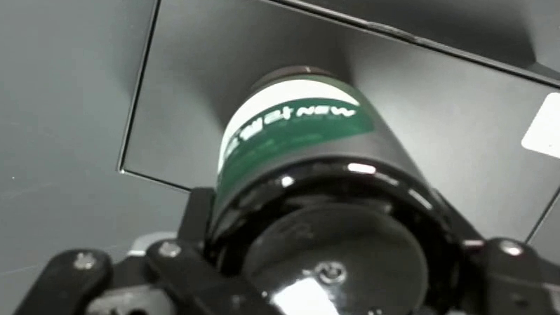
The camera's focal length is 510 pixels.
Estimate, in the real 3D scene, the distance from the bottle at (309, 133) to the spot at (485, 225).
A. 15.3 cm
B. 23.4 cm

A

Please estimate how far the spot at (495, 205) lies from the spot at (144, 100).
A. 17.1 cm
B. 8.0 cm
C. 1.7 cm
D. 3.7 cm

A

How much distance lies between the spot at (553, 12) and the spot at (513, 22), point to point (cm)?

2.0 cm

